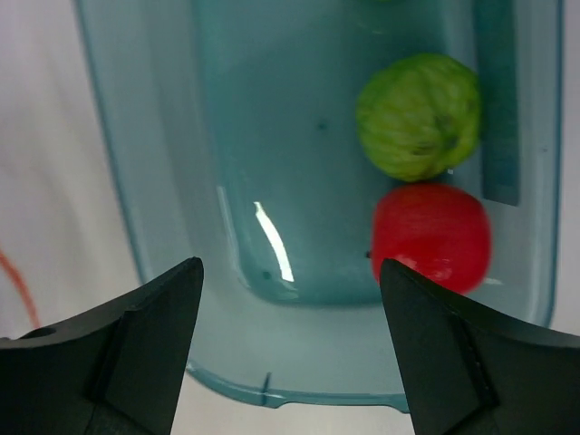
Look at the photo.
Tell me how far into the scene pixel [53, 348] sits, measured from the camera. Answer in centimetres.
6.0

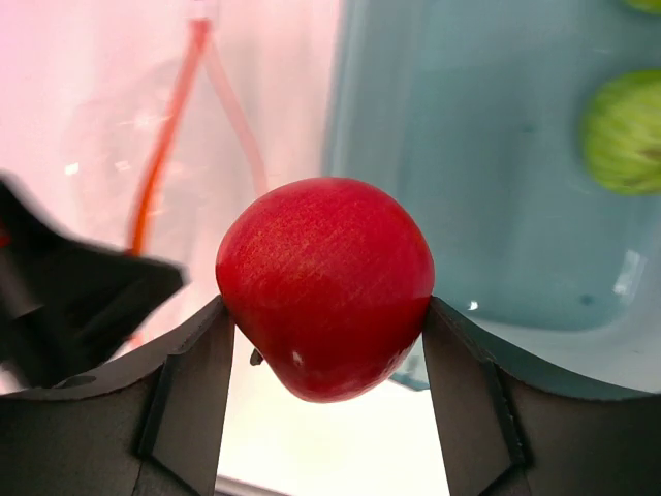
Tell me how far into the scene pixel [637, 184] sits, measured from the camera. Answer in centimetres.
23.5

